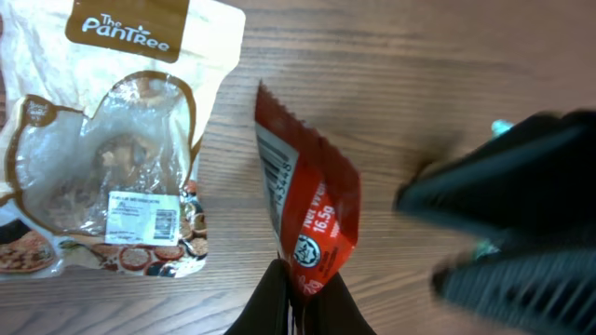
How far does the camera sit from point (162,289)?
Depth: 26.5 centimetres.
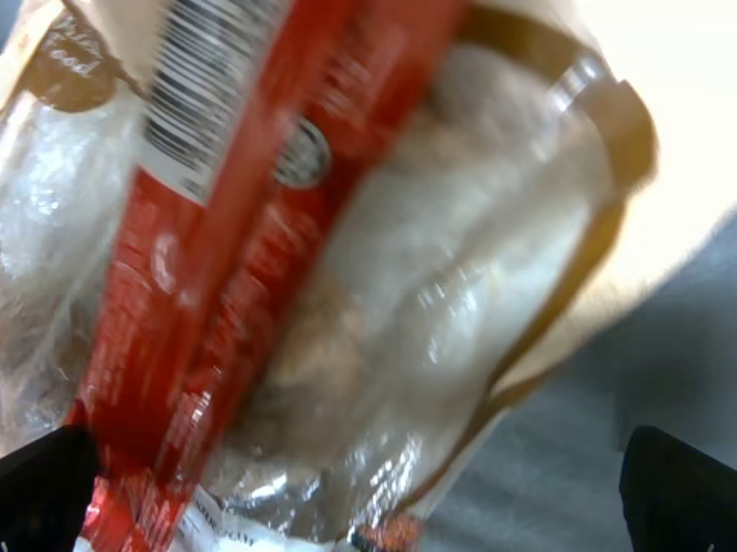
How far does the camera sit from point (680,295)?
Depth: 9.3 centimetres.
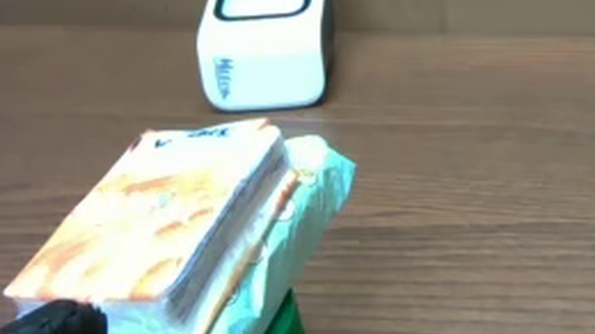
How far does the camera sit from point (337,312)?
Depth: 37.1 centimetres.
